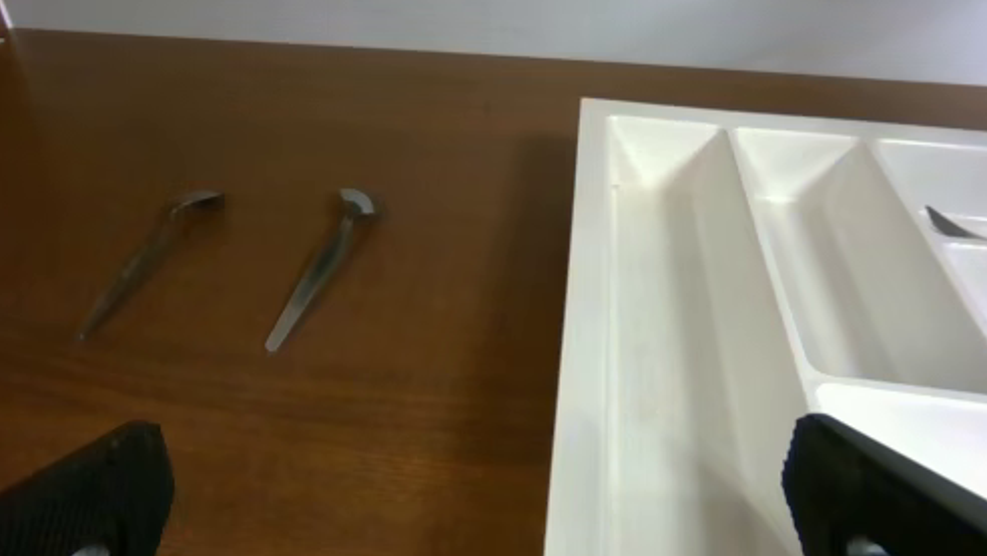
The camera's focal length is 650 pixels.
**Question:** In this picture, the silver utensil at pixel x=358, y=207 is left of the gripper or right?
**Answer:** left

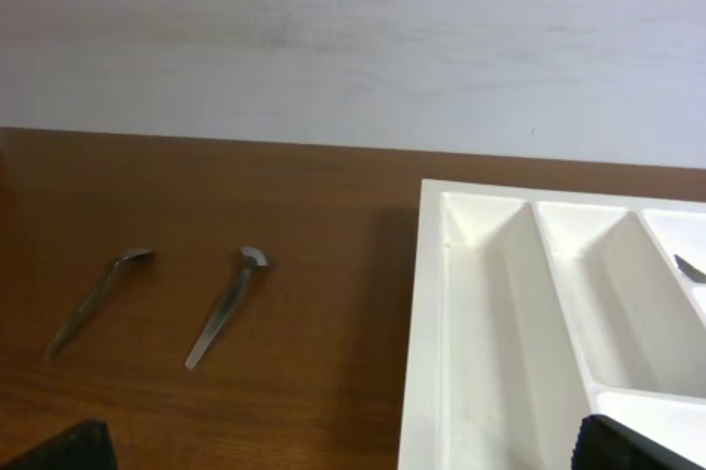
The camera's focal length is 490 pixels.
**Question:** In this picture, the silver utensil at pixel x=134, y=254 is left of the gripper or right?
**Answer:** left

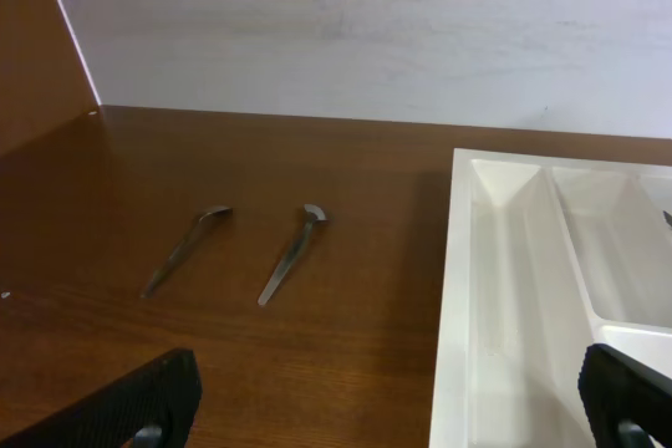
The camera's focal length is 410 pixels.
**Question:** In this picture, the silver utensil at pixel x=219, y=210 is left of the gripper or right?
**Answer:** left

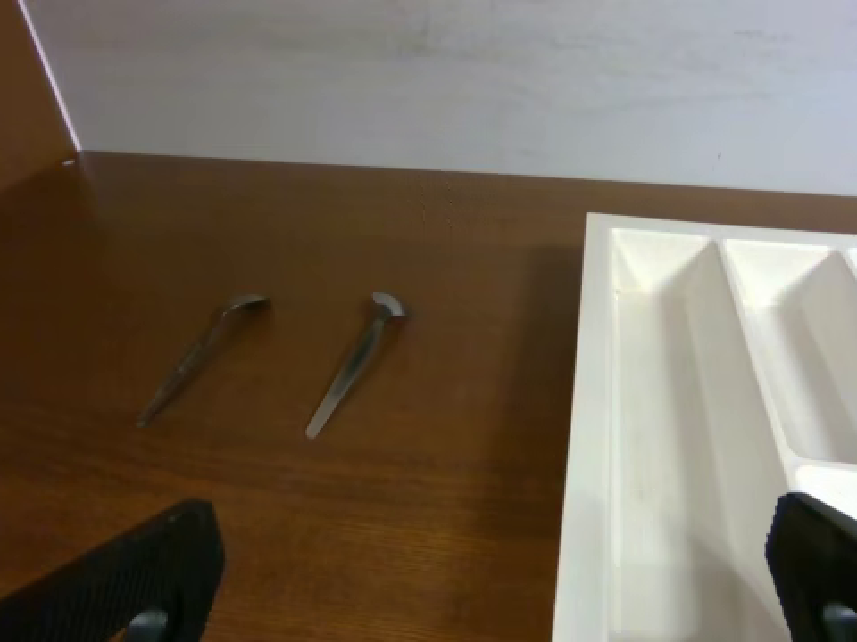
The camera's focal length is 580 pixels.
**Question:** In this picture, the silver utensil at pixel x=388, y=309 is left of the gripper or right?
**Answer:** left

